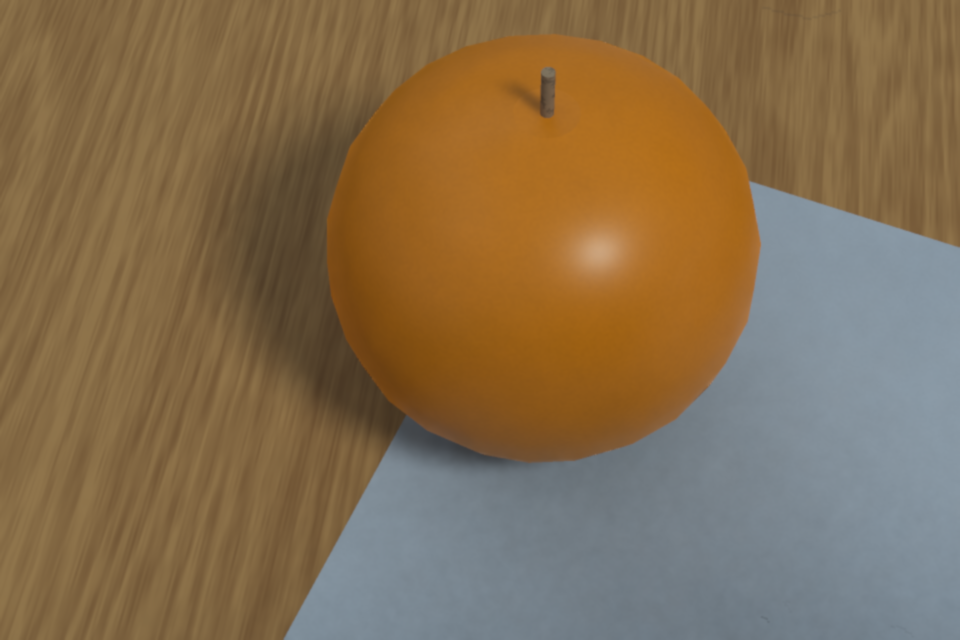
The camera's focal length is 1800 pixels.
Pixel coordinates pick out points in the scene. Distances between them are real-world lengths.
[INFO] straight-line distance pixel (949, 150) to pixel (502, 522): 142 mm
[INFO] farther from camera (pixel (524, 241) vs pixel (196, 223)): pixel (196, 223)
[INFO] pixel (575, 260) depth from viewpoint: 306 mm
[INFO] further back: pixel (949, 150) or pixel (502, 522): pixel (949, 150)
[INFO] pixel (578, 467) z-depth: 362 mm
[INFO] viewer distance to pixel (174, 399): 372 mm
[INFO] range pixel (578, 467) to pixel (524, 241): 71 mm
